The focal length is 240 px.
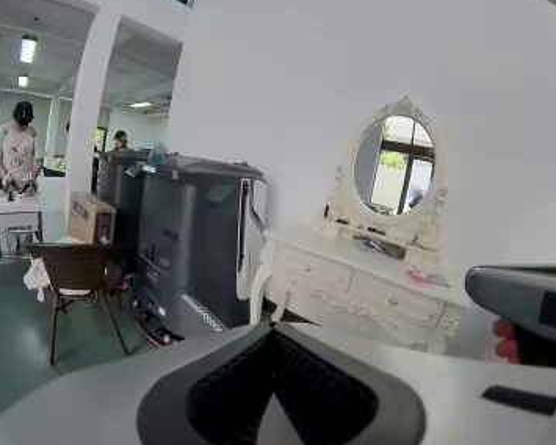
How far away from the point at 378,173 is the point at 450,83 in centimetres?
63.8

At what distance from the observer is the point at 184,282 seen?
109.6cm

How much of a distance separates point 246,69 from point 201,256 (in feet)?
4.817

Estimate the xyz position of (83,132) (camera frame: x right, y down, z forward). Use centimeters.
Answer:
(-167.4, -76.4, 160.3)

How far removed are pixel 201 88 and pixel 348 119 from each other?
1.435 metres

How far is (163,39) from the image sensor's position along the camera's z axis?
6.416ft

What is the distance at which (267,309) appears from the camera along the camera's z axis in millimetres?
1774

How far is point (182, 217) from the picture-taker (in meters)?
1.035

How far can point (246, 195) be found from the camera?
125.8 centimetres

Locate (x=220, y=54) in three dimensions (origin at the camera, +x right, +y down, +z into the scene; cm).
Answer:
(-50.7, -148.9, 177.5)

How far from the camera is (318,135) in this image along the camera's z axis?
4.630 feet

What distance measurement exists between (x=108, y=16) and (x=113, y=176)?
4.949ft

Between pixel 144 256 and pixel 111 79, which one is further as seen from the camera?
pixel 111 79

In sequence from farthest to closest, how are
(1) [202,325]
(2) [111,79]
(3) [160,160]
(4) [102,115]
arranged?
(4) [102,115], (2) [111,79], (3) [160,160], (1) [202,325]

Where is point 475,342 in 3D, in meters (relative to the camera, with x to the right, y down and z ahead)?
(1.042, 0.643, 0.978)

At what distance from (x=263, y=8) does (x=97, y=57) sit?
147.5 cm

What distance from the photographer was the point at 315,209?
1.484m

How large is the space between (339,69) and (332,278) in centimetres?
122.7

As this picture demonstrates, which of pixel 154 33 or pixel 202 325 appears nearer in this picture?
pixel 202 325

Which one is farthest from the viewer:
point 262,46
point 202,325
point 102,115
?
point 102,115

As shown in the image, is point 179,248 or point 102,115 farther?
point 102,115

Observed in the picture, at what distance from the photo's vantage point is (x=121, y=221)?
1418 mm

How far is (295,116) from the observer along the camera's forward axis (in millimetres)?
1476
